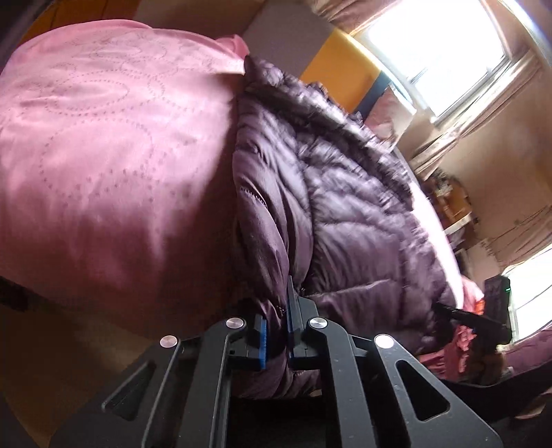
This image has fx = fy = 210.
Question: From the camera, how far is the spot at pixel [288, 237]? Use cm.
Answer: ~14.5 centimetres.

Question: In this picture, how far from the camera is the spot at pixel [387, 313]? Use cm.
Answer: ~18.1 centimetres.

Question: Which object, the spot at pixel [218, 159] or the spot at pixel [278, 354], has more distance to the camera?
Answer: The spot at pixel [218, 159].

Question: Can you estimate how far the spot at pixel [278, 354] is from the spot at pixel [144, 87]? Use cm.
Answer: ~31.2 centimetres.

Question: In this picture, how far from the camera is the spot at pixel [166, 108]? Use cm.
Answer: ~18.4 centimetres.

